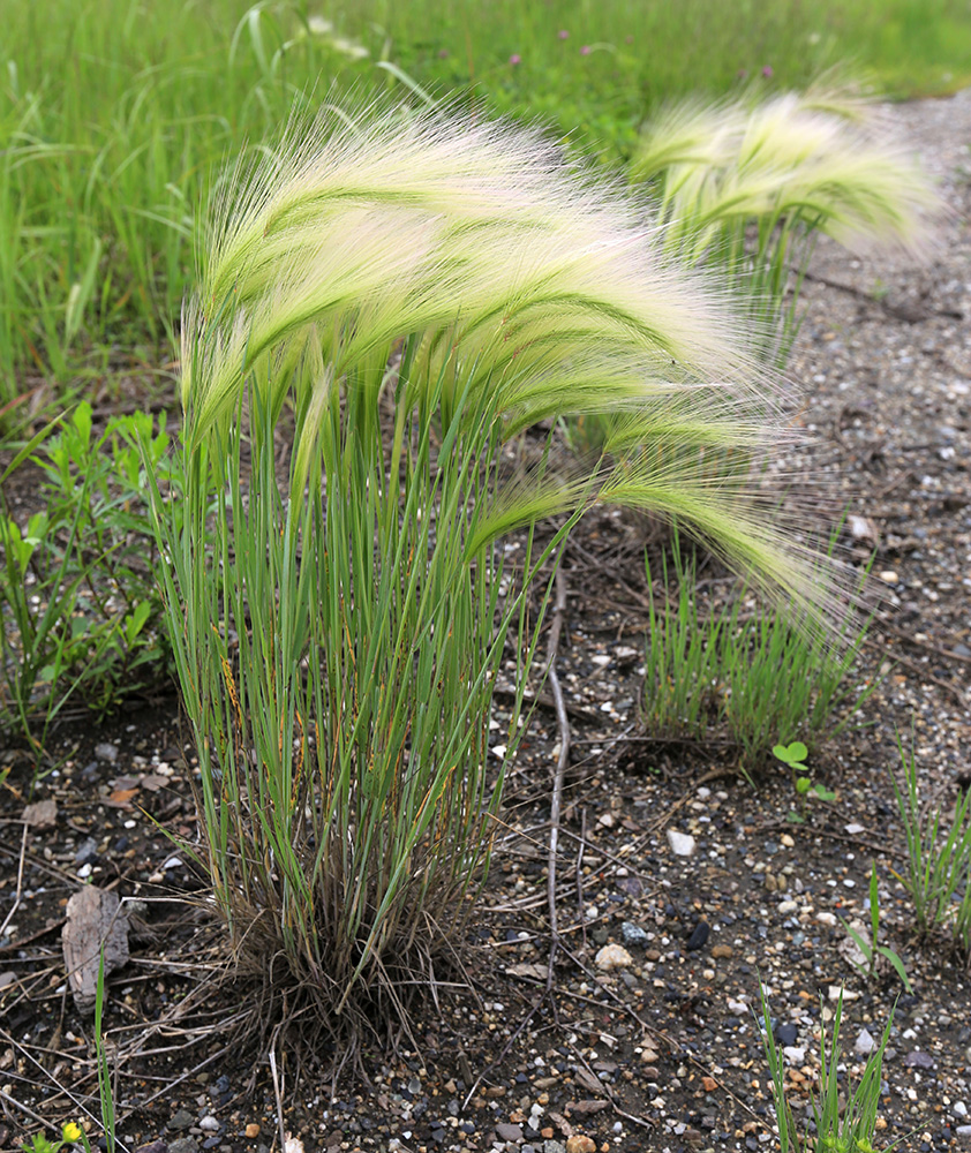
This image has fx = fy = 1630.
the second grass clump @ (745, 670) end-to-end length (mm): 137
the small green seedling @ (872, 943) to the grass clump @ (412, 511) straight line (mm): 370
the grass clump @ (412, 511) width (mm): 301
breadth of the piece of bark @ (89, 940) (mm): 35
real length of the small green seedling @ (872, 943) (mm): 70
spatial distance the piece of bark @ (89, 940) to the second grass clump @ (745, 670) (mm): 414
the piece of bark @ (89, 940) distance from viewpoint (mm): 866
